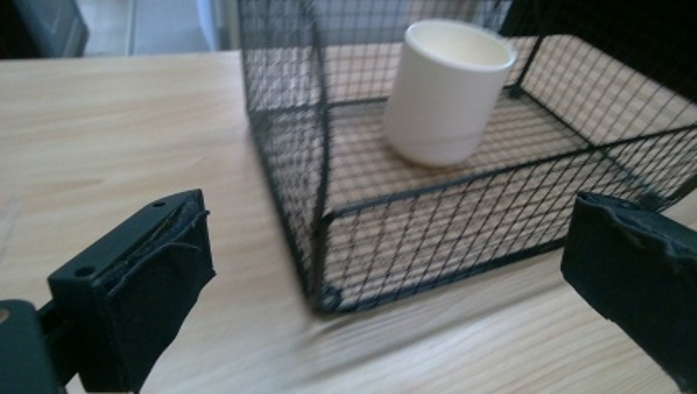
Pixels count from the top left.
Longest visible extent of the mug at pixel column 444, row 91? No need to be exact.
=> 0.12 metres.
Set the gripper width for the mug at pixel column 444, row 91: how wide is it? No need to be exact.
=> 0.08 metres.
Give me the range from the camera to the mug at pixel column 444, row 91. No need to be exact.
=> 0.24 metres.
